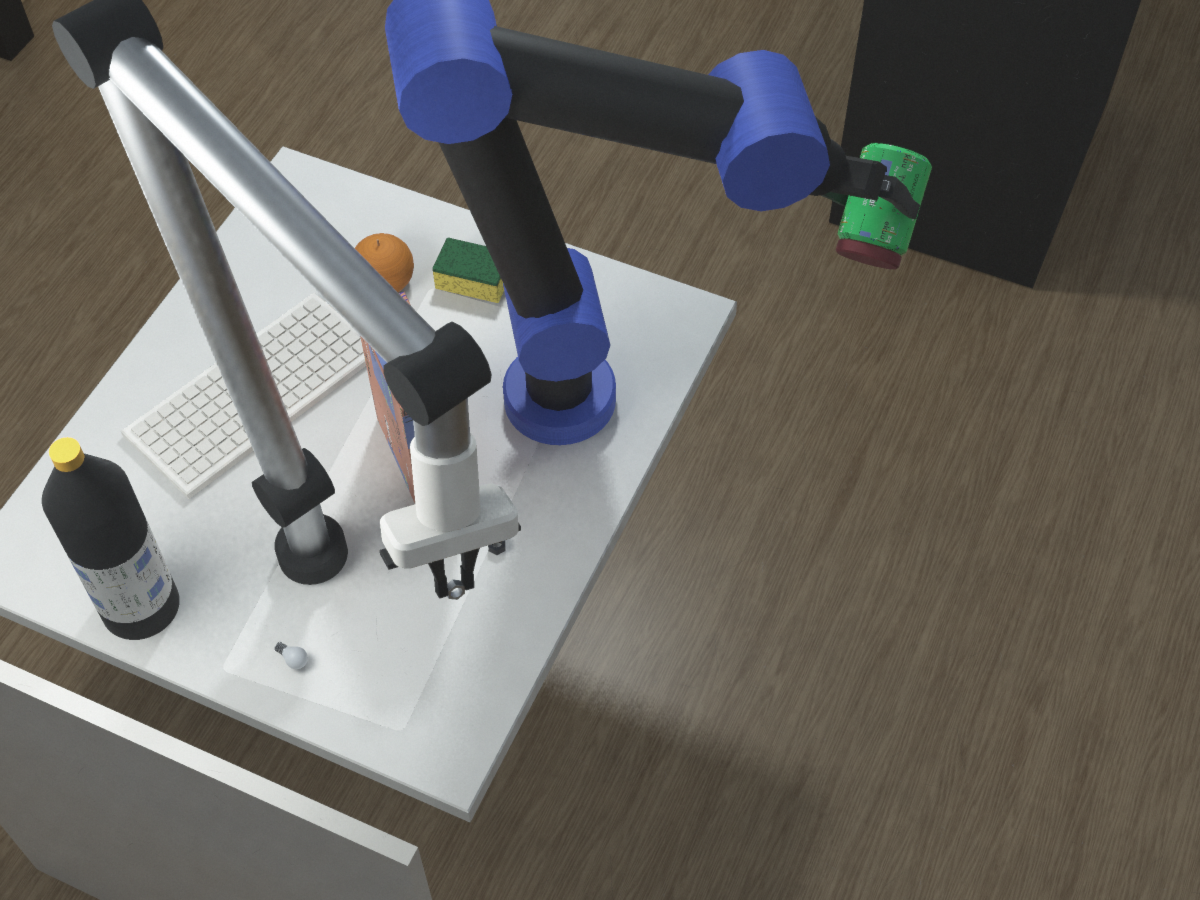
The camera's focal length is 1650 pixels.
Input: Distance from the surface at (218,587) to the bulb @ (292,655)?
Output: Around 0.14 meters
Input: how far apart the surface at (1021,833) and the jar @ (881,219)
Output: Around 1.03 meters
Input: Say whether the bulb @ (292,655) is located less than 1 meter from the camera that shot this. Yes or no?
Output: No
